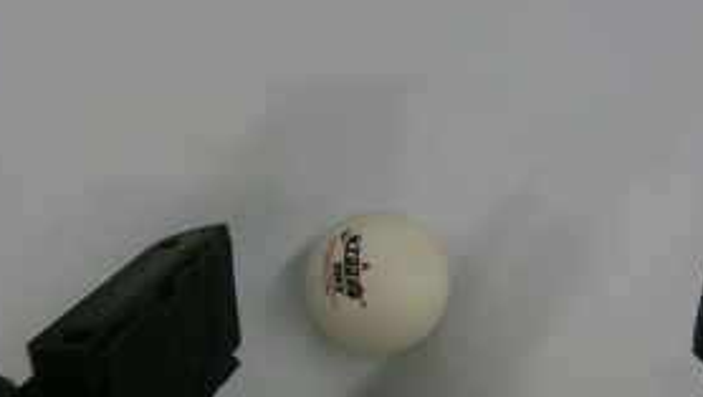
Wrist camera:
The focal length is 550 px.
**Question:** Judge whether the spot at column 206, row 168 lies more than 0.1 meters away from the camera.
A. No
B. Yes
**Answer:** B. Yes

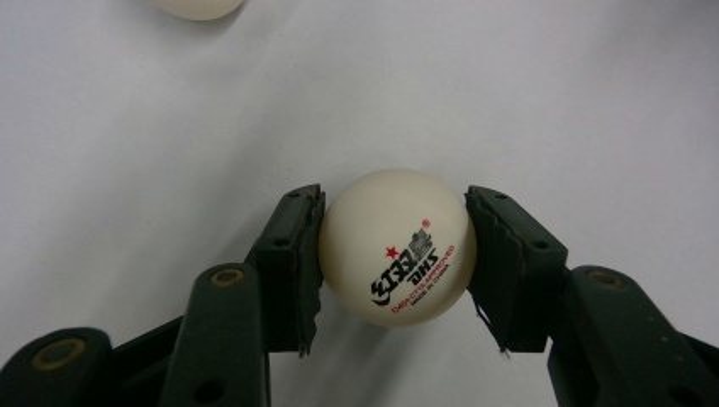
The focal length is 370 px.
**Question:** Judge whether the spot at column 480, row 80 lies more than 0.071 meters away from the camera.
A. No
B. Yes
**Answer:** B. Yes

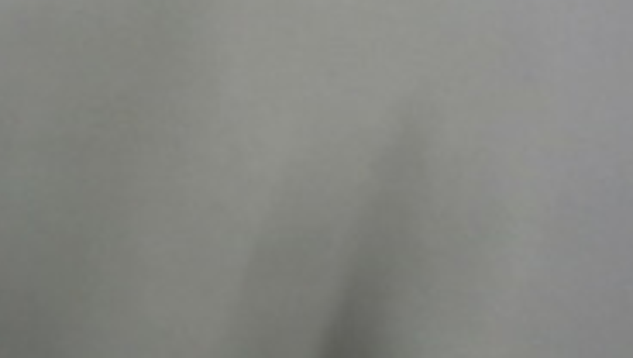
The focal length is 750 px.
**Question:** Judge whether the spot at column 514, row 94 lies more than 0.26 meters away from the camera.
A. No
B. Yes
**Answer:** A. No

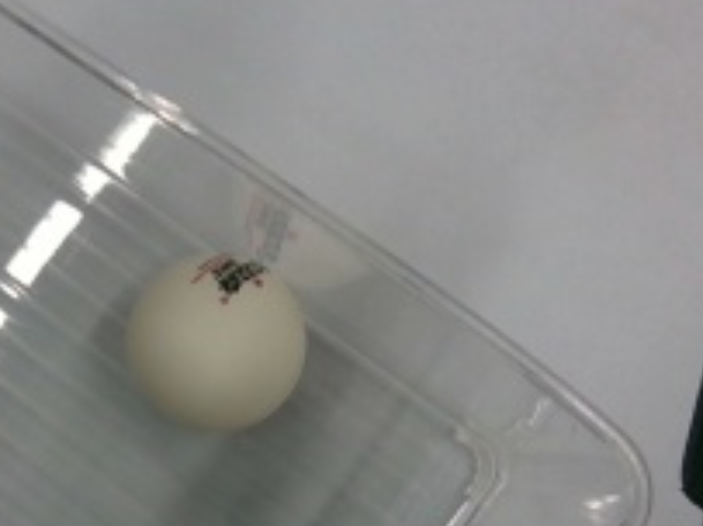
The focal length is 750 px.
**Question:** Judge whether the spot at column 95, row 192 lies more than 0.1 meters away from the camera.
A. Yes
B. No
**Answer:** A. Yes

